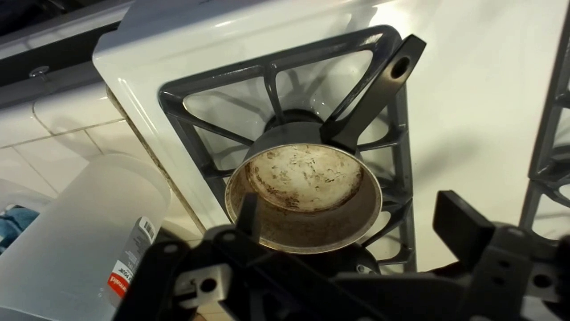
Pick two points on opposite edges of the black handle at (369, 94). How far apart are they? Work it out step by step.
Real size ~ 11.0 cm
Opposite edges: (333, 145), (412, 35)
Size in the image = sqrt((412 - 333)**2 + (145 - 35)**2) = 135 px
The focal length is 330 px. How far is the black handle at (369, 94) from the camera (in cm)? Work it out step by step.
Depth = focal length * real size / size in the image = 330 * 11.0 / 135 = 26.9 cm
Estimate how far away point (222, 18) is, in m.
0.300
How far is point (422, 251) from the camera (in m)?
0.517
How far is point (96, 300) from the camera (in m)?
0.294
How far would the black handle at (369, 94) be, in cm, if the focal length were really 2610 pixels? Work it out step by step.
Depth = focal length * real size / size in the image = 2610 * 11.0 / 135 = 212.7 cm
